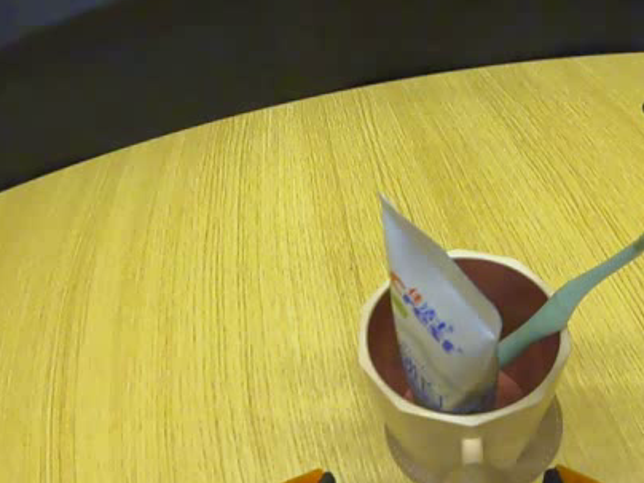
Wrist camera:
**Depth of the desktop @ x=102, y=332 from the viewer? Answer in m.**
It's 0.347 m away.

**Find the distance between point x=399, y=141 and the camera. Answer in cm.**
Looks like 41.8 cm.

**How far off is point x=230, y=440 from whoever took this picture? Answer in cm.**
Approximately 26.6 cm.

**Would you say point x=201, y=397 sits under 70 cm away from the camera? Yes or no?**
Yes

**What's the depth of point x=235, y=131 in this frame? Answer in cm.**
About 47.8 cm from the camera.

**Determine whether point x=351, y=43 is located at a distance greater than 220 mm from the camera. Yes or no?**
Yes

